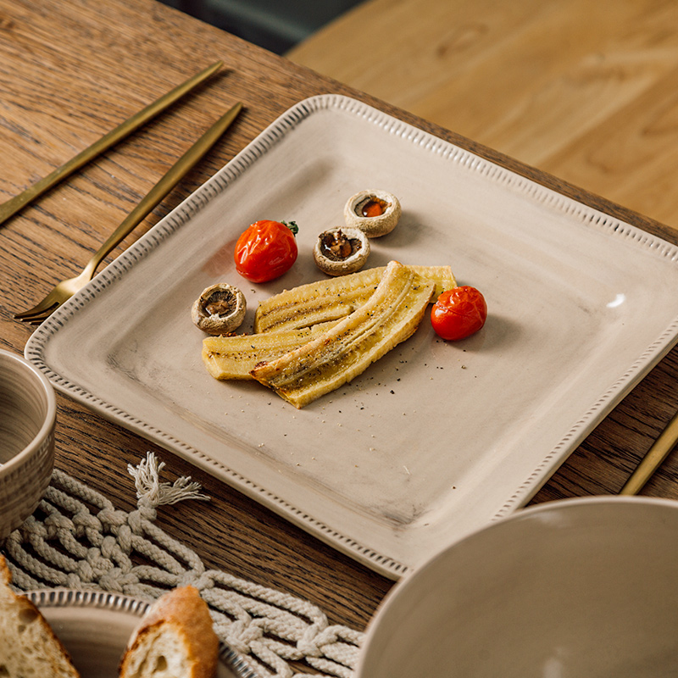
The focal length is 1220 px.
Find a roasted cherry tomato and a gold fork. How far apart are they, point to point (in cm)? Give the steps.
Roasted cherry tomato: pixel (266, 250), depth ≈ 71.3 cm
Gold fork: pixel (131, 219), depth ≈ 74.3 cm
Difference in the image plane ≈ 8.6 cm
Depth difference = 74.3 - 71.3 = 3.0 cm
Straight-line distance = √(difference in the image plane² + depth difference²) = √(8.6² + 3.0²) = 9.1 cm
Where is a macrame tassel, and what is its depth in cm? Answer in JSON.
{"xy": [159, 488], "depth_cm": 61.6}
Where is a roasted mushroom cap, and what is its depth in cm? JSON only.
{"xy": [341, 251], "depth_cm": 73.5}
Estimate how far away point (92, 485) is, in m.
0.624
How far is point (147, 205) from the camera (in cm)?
75.1
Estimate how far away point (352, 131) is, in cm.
80.6
